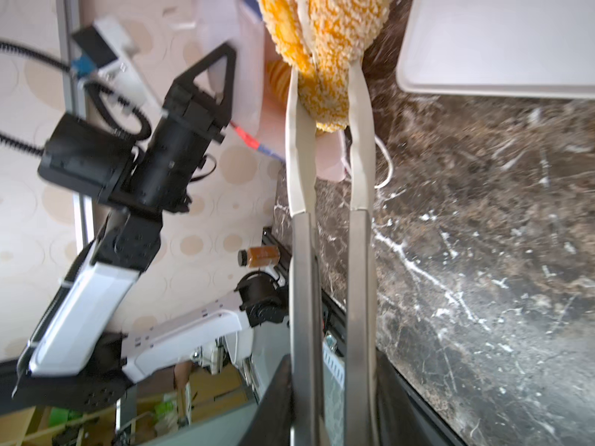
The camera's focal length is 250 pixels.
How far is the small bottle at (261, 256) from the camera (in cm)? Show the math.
Actual size: about 10.8 cm
Edges: (238, 259), (279, 254)
Apparent size = sqrt((279 - 238)^2 + (259 - 254)^2) = 41 px
Distance from the camera = focal length * actual size / apparent size = 250 * 10.8 / 41 = 65.9 cm
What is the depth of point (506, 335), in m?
0.263
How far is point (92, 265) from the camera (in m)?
0.303
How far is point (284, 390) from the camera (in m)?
0.075
